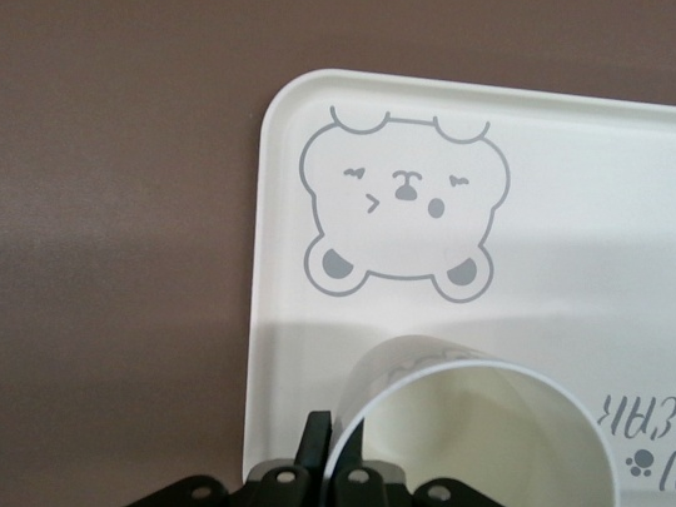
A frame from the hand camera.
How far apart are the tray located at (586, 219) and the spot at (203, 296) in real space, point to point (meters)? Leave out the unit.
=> 0.195
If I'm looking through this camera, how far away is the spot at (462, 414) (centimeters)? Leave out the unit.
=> 21.9
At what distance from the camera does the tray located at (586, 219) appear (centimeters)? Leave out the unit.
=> 24.1
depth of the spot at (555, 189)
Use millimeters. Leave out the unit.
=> 240
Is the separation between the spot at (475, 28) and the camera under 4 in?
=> no
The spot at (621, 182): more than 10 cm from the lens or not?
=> yes
